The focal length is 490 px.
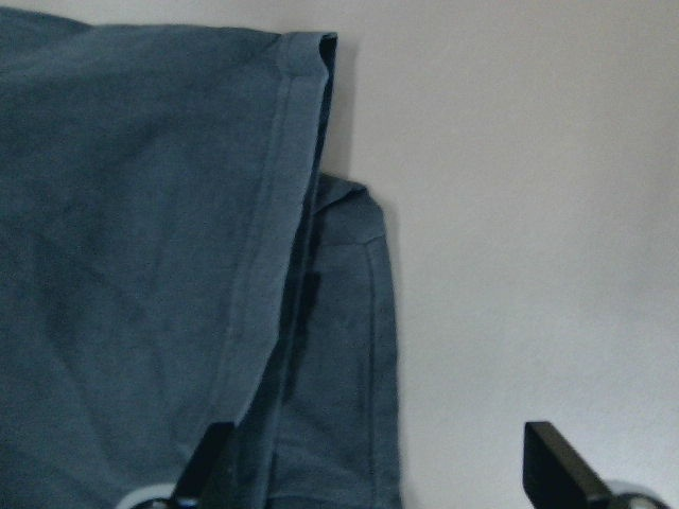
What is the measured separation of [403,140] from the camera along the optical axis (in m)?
0.238

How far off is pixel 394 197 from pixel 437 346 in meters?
0.072

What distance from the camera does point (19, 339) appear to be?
0.231 m

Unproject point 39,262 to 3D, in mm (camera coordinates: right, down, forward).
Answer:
(-145, 5, 236)

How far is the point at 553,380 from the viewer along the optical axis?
222 millimetres

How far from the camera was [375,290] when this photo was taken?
0.741ft

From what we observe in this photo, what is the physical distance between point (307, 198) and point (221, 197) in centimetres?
4.3

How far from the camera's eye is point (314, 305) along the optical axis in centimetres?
22.6

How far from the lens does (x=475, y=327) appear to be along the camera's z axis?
0.225 m

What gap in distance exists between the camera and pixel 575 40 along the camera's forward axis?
0.249 m

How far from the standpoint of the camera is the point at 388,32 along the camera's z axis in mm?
248

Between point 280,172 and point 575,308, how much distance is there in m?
0.152

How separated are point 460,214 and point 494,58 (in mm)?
83

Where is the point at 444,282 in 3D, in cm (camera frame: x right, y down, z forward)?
(4.8, 1.4, 22.8)

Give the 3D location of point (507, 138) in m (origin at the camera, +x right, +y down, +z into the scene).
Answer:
(0.081, -0.056, 0.240)

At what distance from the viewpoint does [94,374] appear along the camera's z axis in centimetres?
22.9

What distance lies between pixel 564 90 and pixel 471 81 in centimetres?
4.7

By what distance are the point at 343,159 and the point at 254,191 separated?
0.045 meters
